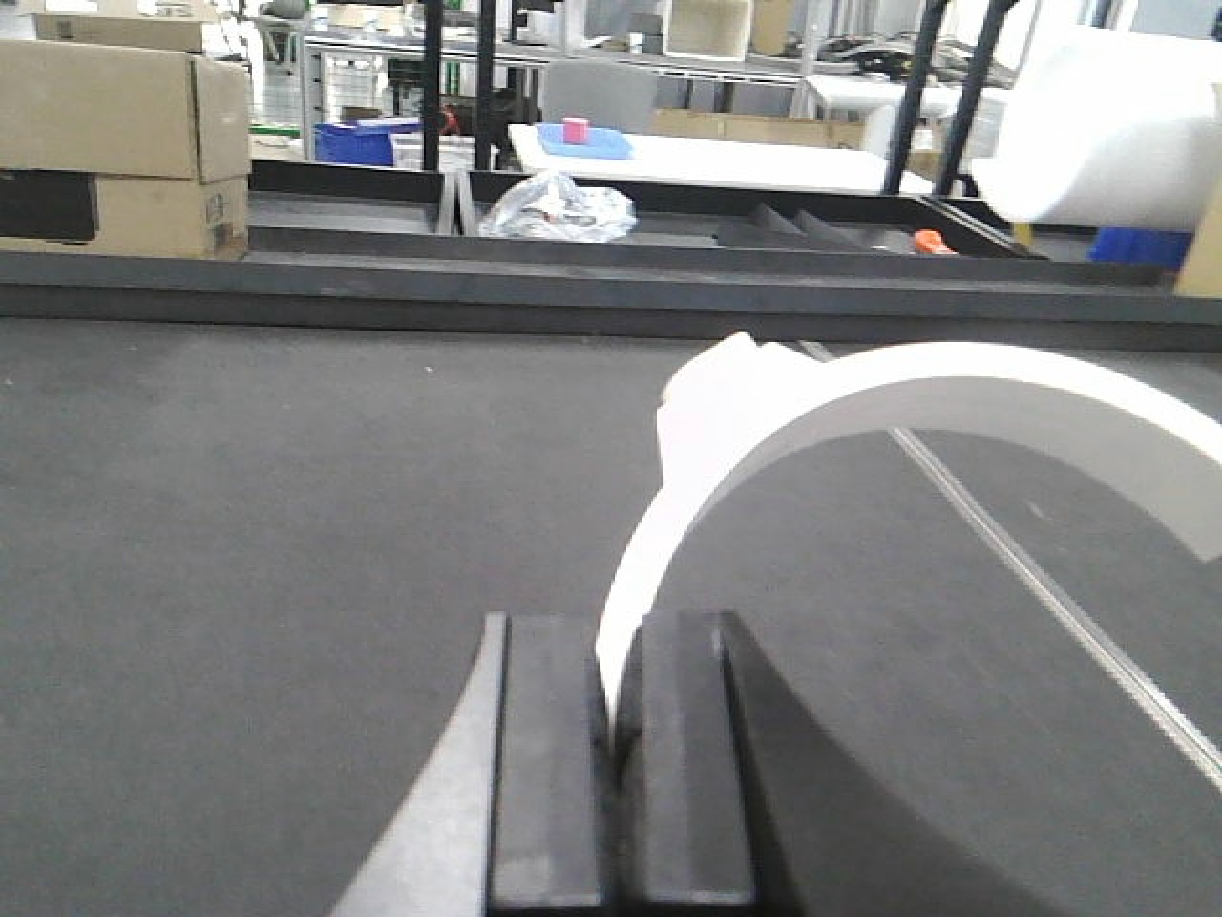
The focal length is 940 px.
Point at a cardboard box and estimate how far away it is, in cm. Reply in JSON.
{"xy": [100, 109], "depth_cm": 99.2}
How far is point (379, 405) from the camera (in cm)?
94.1
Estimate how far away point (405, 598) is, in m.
0.678
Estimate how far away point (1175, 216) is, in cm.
155.2
